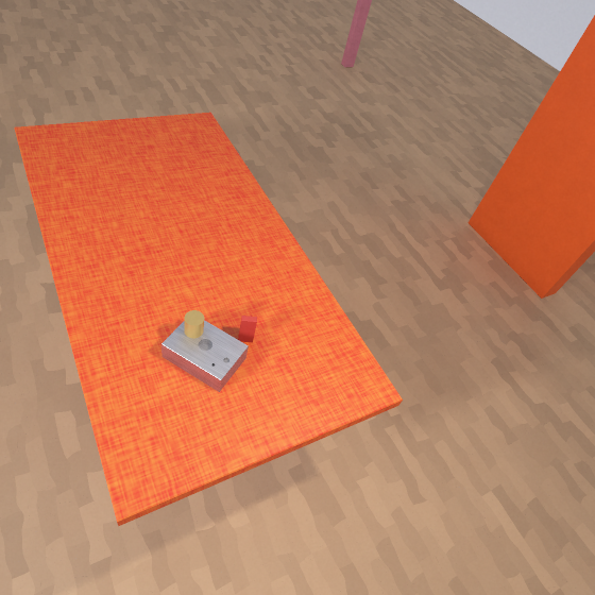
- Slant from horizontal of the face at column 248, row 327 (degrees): 90 deg
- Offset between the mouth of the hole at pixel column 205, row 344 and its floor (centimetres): 1.6 cm
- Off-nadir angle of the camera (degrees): 42 deg
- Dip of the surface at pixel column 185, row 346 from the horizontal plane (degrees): 0 deg
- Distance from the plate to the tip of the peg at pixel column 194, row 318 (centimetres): 4.2 cm
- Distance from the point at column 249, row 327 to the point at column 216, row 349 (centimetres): 8.4 cm
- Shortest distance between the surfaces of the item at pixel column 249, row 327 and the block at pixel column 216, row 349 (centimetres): 2.6 cm
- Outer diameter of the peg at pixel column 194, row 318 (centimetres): 3.8 cm
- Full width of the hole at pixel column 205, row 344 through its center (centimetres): 2.8 cm
